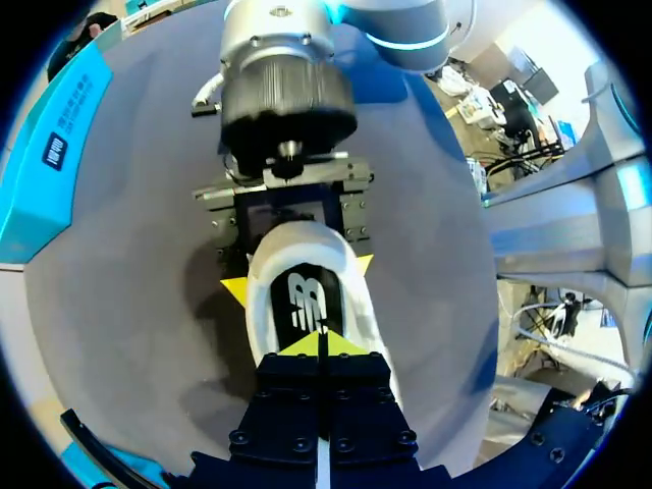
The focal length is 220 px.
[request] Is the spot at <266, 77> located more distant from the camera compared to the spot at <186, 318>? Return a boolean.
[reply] False
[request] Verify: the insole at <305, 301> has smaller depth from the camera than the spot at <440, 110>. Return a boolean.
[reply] True
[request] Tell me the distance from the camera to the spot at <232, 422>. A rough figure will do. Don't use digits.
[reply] One hundred seventy-seven millimetres
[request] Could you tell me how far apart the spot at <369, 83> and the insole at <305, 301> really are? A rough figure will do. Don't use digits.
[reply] Three hundred twenty-six millimetres
